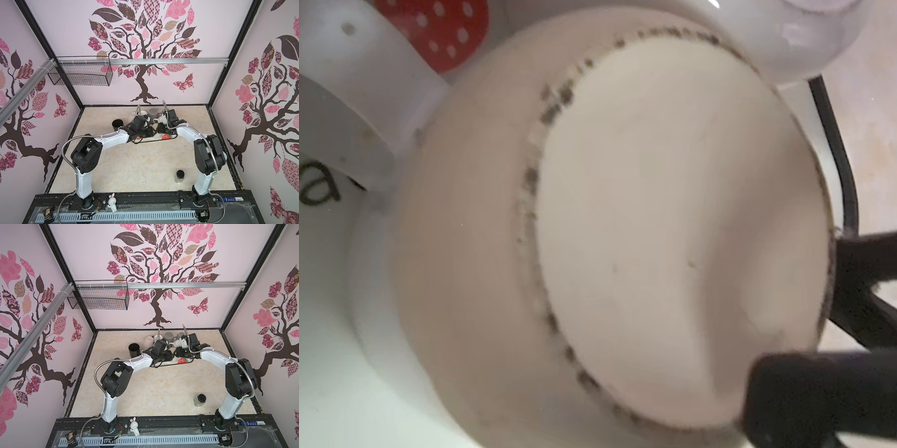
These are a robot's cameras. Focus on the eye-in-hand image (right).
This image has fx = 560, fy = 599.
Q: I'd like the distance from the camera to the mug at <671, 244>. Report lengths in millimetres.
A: 93 millimetres
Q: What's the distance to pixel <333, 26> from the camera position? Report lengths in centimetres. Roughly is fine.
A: 11 centimetres
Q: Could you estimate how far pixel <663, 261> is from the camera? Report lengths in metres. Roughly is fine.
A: 0.09 metres
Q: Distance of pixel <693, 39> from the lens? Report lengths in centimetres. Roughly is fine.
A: 10 centimetres
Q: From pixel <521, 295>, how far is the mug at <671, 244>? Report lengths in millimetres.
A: 26 millimetres
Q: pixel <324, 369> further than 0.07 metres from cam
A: yes
